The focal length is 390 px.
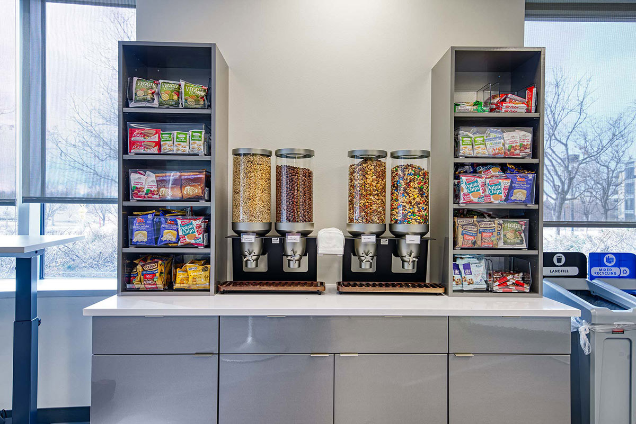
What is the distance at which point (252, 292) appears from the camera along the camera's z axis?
203 centimetres

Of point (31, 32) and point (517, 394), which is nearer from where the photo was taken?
point (517, 394)

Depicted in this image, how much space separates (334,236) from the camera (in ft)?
6.61

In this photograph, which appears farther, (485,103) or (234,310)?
(485,103)

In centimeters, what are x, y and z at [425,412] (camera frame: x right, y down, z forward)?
(48, 90, 175)

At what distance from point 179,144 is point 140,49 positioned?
566 mm

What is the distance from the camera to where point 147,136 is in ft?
6.61

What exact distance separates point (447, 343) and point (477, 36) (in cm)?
184

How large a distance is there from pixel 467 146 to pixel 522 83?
58 cm

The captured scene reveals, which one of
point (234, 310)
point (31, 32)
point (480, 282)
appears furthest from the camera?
point (31, 32)

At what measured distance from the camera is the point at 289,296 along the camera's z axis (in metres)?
1.98

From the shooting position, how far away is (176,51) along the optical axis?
2088mm

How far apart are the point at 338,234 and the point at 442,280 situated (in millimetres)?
631

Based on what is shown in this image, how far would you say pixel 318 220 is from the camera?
2385 mm

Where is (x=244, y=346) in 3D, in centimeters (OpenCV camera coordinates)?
(-33, 60, 174)

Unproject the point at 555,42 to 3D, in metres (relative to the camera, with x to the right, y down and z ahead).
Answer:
(1.55, -1.11, 2.55)

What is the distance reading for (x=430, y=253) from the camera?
2338 millimetres

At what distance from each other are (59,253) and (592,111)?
3.60 m

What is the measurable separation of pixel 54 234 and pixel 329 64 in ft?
6.82

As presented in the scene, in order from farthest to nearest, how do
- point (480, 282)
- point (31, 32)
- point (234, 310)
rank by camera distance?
point (31, 32) → point (480, 282) → point (234, 310)

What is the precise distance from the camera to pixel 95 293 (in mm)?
2443

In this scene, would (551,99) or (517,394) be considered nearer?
(517,394)

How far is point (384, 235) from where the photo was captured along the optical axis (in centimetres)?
233
